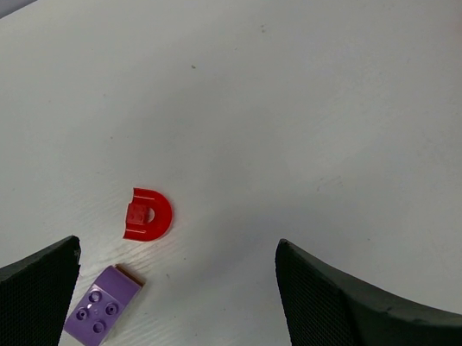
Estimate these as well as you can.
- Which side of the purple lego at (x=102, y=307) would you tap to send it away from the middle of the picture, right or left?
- Right
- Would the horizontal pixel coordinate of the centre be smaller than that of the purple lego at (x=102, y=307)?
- No
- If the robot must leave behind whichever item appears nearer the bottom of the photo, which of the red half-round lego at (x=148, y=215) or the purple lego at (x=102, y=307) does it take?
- The red half-round lego
